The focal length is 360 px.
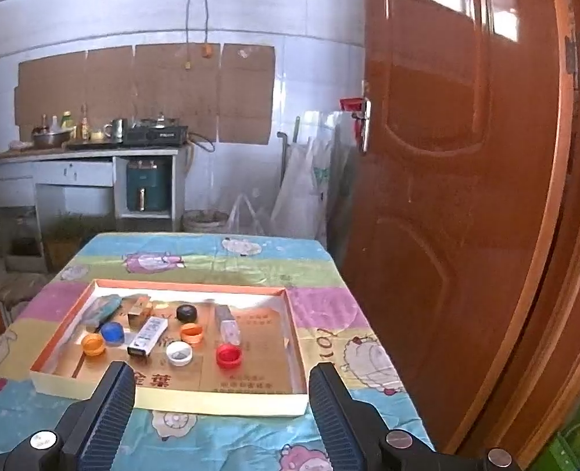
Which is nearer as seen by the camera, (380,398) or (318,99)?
(380,398)

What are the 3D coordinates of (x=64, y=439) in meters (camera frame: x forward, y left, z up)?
(0.064, 0.054, -0.050)

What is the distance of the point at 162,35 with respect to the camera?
1956 mm

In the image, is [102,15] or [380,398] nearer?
[380,398]

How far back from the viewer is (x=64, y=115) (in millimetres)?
1950

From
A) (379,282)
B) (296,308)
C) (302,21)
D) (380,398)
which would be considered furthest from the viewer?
(302,21)

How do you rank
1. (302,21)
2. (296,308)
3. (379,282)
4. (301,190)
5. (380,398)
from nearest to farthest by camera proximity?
(380,398)
(296,308)
(379,282)
(301,190)
(302,21)

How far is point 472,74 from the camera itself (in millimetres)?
618

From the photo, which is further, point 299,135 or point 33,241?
point 299,135

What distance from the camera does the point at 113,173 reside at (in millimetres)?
1704

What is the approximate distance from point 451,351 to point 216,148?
74.64 inches

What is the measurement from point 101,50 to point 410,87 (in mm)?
2009

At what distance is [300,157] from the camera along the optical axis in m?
1.775

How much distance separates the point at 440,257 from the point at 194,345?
0.581 meters

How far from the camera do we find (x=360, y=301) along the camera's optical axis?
3.890 feet

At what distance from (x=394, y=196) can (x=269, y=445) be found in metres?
0.823

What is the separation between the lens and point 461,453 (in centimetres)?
60.7

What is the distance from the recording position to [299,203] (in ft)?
5.428

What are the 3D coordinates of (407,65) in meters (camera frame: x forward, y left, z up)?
(0.879, -0.338, 0.468)

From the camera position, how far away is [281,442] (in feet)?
0.989

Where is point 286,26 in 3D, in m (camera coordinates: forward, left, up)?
(2.070, -0.038, 1.370)

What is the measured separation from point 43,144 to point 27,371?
1.841 meters

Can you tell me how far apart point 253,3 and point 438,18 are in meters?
1.726
